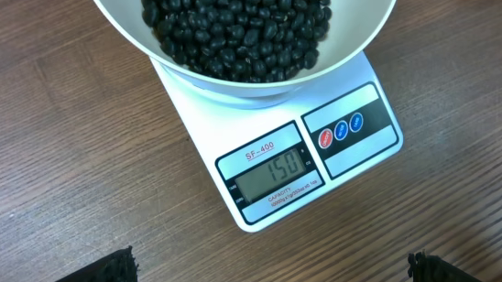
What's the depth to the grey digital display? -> Approx. 8.9 inches.
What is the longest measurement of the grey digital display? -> Approx. 2.0 inches.
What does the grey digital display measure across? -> Approx. 0.8 inches.
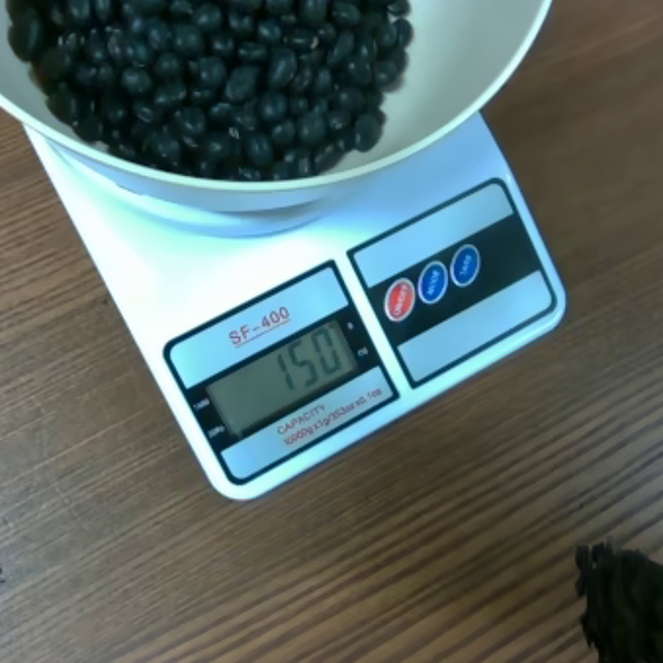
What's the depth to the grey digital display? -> Approx. 8.9 inches.
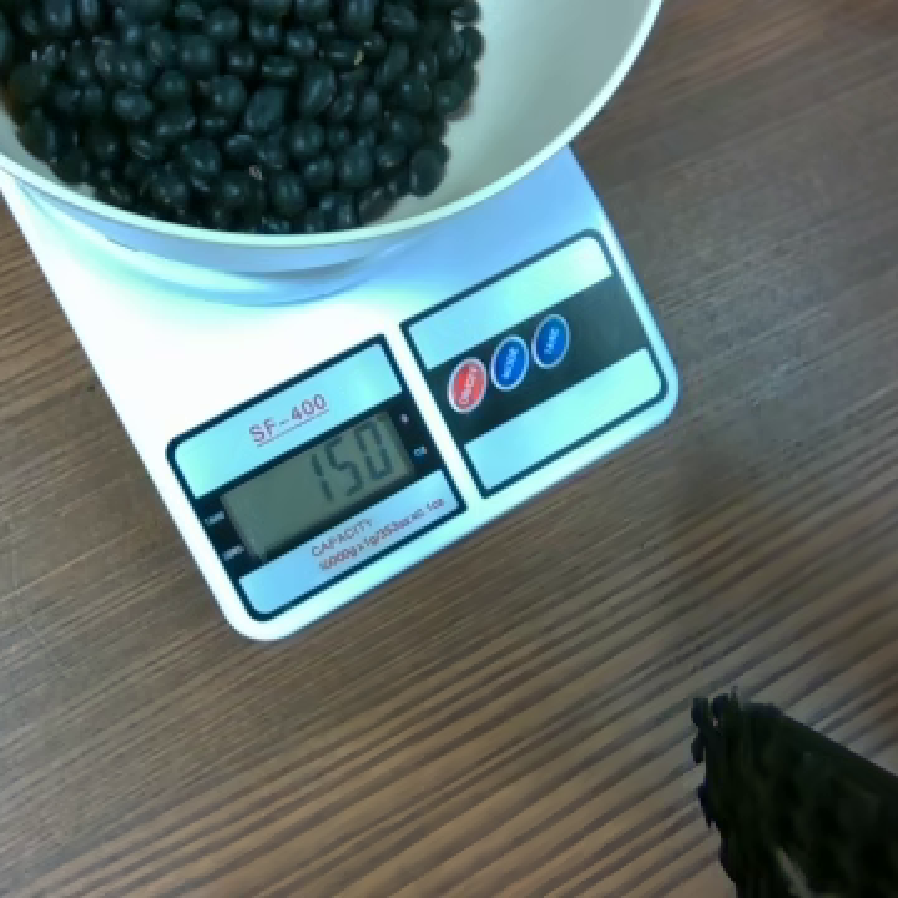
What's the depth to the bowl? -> Approx. 7.3 inches.
